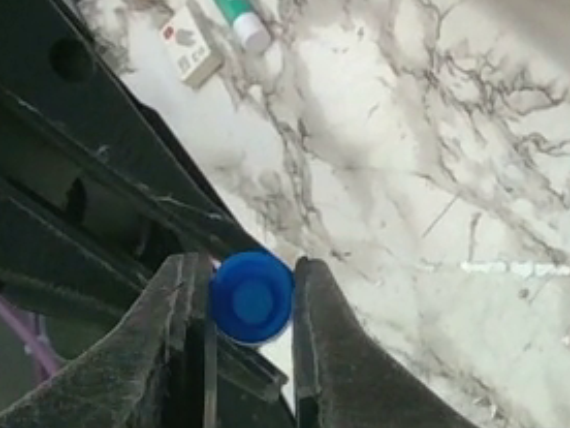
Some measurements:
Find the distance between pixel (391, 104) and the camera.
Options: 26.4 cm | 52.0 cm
52.0 cm
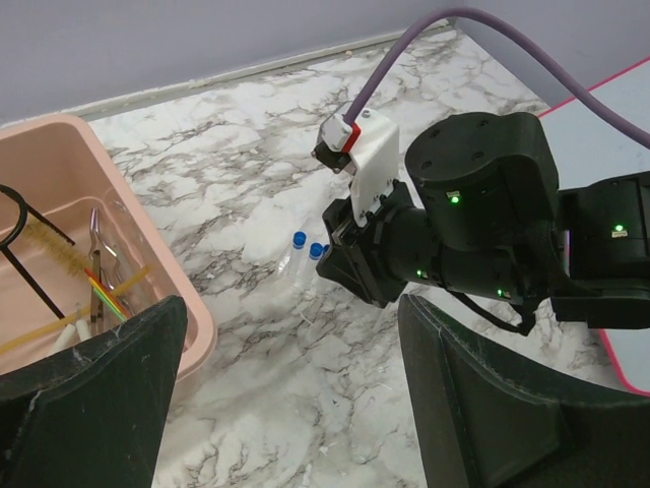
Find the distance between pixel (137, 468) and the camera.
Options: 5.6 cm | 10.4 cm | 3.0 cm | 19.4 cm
10.4 cm
